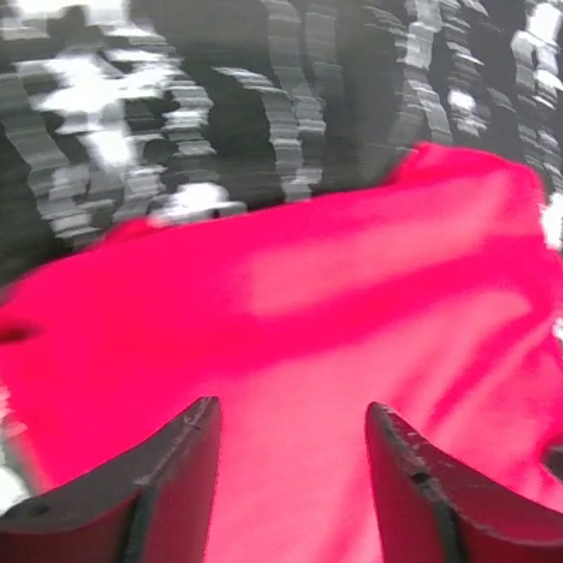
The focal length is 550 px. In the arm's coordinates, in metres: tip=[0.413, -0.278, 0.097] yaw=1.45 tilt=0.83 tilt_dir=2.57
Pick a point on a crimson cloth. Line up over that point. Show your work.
Crimson cloth: at (413, 293)
Where the gripper would land: (230, 379)
Offset right in the picture ≈ 0.080 m
Offset up in the picture ≈ 0.030 m
Picture right, in the arm's axes = (cos(yaw), sin(yaw)) = (cos(1.45), sin(1.45)) = (0.121, 0.993)
Picture up, in the arm's axes = (-sin(yaw), cos(yaw)) = (-0.993, 0.121)
Move = offset right · picture right + offset up · picture up = 0.080 · (0.121, 0.993) + 0.030 · (-0.993, 0.121) = (-0.020, 0.083) m
Target = tip + move = (0.413, -0.278) + (-0.020, 0.083) = (0.393, -0.195) m
Length of the move = √((-0.020)² + 0.083²) = 0.085 m
Lined up already (within 0.02 m)? 0.085 ≥ 0.02, so no
